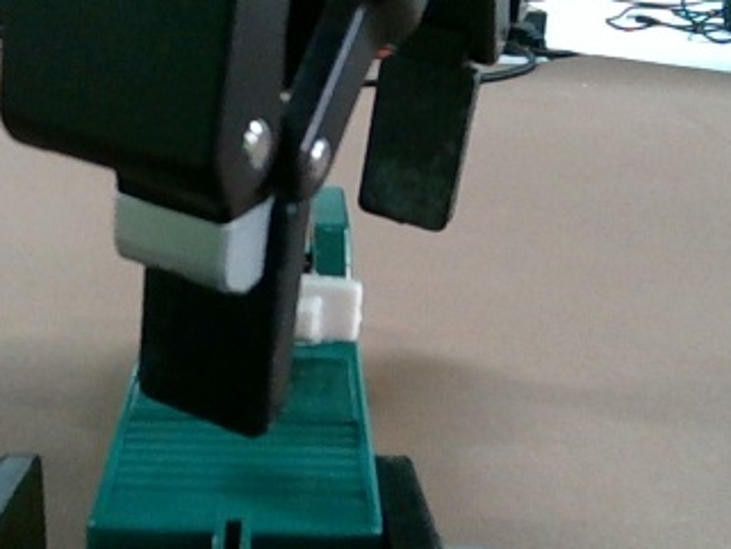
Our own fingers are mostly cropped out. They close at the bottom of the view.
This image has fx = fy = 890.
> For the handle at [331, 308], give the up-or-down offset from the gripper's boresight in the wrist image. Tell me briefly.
4.3 cm up in the tool frame.
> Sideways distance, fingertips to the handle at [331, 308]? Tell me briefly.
Just about 2.0 cm to the right.
